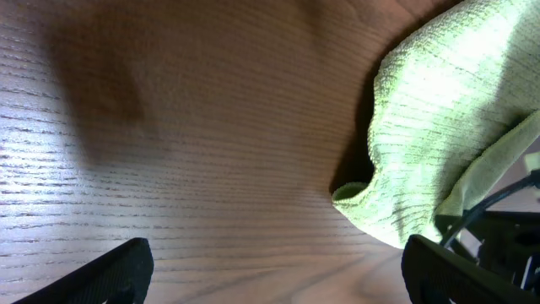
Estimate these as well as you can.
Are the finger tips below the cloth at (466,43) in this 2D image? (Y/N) Y.
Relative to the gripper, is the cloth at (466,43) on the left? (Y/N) N
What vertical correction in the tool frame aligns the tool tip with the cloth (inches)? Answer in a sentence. Move 2.2 inches up.
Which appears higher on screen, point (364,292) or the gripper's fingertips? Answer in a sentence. In the photo, the gripper's fingertips appear higher than point (364,292).
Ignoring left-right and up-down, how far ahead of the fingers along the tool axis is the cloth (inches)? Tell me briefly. Estimated 5.5 inches.
